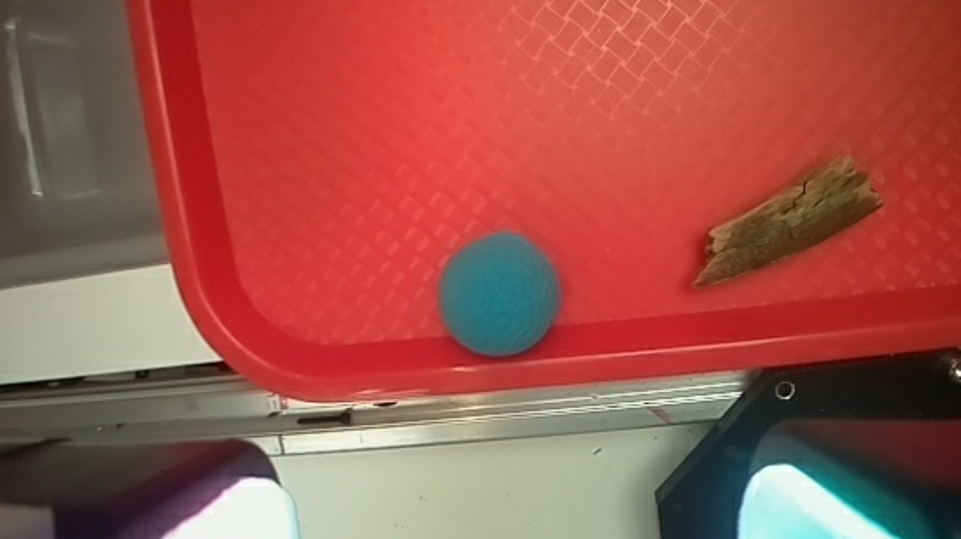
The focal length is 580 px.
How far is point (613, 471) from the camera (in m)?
0.24
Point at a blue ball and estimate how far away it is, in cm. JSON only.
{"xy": [499, 289], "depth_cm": 21.2}
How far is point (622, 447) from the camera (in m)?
0.24
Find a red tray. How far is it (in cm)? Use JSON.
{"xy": [413, 48], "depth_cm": 22.1}
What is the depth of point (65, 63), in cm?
25.0
